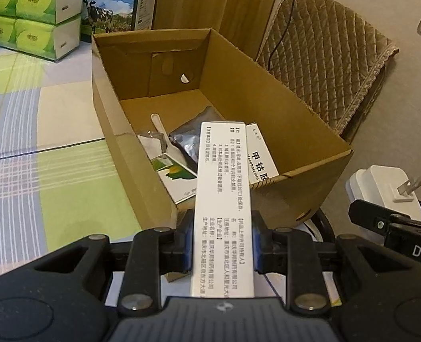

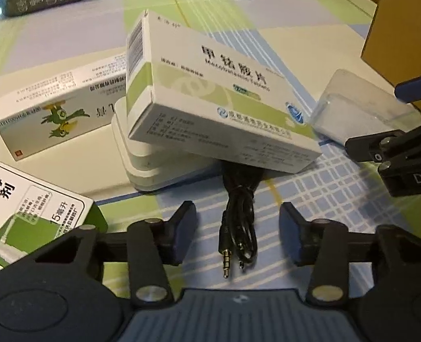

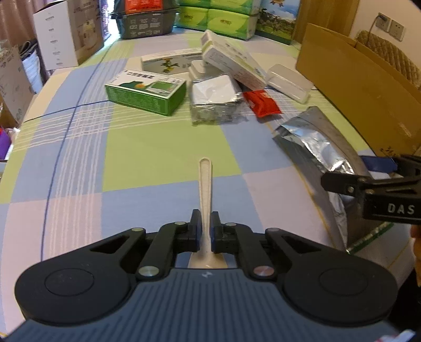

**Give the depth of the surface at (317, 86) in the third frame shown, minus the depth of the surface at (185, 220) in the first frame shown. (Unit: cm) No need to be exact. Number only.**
22

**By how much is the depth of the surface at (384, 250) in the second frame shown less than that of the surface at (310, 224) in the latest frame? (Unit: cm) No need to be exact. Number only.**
10

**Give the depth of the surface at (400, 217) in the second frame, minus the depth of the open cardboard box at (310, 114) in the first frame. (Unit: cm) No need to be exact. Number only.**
-17

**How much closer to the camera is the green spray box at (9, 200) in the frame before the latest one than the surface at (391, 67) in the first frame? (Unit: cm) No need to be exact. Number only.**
50

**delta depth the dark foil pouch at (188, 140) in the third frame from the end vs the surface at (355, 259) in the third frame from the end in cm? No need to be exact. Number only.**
32

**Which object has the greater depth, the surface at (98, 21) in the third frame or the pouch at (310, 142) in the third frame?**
surface at (98, 21) in the third frame

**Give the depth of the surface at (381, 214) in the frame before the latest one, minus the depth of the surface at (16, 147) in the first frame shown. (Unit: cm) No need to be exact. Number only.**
-20

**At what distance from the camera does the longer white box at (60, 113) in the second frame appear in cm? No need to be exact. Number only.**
18

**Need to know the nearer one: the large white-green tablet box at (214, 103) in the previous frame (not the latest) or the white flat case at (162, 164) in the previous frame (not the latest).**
large white-green tablet box

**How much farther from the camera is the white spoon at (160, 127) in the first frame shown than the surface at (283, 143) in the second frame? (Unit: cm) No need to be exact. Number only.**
30

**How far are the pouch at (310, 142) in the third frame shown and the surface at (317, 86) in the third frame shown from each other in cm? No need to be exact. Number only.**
26

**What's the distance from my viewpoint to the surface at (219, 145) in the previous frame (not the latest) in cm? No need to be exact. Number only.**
14

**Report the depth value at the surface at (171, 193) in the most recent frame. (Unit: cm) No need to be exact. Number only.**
19

